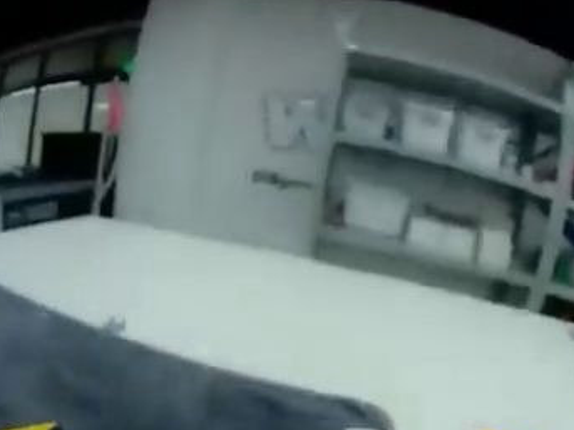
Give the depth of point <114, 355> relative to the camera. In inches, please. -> About 14 inches.
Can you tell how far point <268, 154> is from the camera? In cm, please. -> About 269 centimetres.
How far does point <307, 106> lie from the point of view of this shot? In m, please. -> About 2.61 metres.
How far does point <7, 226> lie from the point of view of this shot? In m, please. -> About 1.78 metres.
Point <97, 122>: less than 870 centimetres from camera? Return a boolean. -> True
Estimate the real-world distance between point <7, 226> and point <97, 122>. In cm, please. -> About 204 centimetres.
